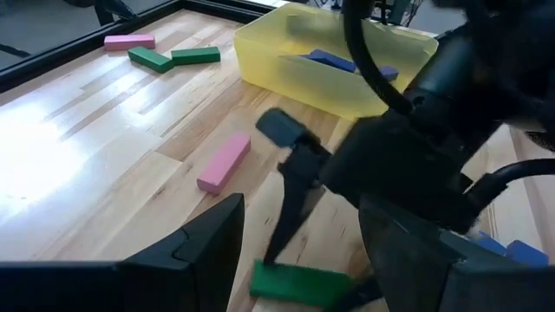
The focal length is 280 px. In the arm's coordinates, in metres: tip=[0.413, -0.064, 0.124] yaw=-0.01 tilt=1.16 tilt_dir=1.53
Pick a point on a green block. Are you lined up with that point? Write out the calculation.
Green block: pixel (143, 55)
Going straight down, the gripper lands: below the image
Gap right in the image ~ -0.212 m
Gap up in the image ~ 0.351 m
Image right, in the arm's axes = (cos(yaw), sin(yaw)) = (cos(-0.01), sin(-0.01)) = (1.000, -0.010)
Image up, in the arm's axes = (-sin(yaw), cos(yaw)) = (0.010, 1.000)
Move = gap right * image right + gap up * image up = -0.212 * (1.000, -0.010) + 0.351 * (0.010, 1.000) = (-0.208, 0.353) m
New position = tip + move = (0.413, -0.064) + (-0.208, 0.353) = (0.205, 0.289) m
Length of the move = sqrt((-0.208)**2 + 0.353**2) = 0.410 m
Lined up (within 0.02 m)? 0.410 >= 0.02, so no
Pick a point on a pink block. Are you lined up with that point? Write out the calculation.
Pink block: pixel (217, 174)
Going straight down, the gripper lands: below the image
Gap right in the image ~ -0.062 m
Gap up in the image ~ 0.120 m
Image right, in the arm's axes = (cos(yaw), sin(yaw)) = (cos(-0.01), sin(-0.01)) = (1.000, -0.010)
Image up, in the arm's axes = (-sin(yaw), cos(yaw)) = (0.010, 1.000)
Move = gap right * image right + gap up * image up = -0.062 * (1.000, -0.010) + 0.120 * (0.010, 1.000) = (-0.061, 0.121) m
New position = tip + move = (0.413, -0.064) + (-0.061, 0.121) = (0.352, 0.057) m
Length of the move = sqrt((-0.061)**2 + 0.121**2) = 0.136 m
Lined up (within 0.02 m)? 0.136 >= 0.02, so no
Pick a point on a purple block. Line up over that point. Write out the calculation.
Purple block: pixel (523, 252)
Going straight down, the gripper lands: below the image
Gap right in the image ~ 0.207 m
Gap up in the image ~ 0.051 m
Image right, in the arm's axes = (cos(yaw), sin(yaw)) = (cos(-0.01), sin(-0.01)) = (1.000, -0.010)
Image up, in the arm's axes = (-sin(yaw), cos(yaw)) = (0.010, 1.000)
Move = gap right * image right + gap up * image up = 0.207 * (1.000, -0.010) + 0.051 * (0.010, 1.000) = (0.208, 0.049) m
New position = tip + move = (0.413, -0.064) + (0.208, 0.049) = (0.621, -0.015) m
Length of the move = sqrt(0.208**2 + 0.049**2) = 0.214 m
Lined up before the move (within 0.02 m)? 0.214 >= 0.02, so no
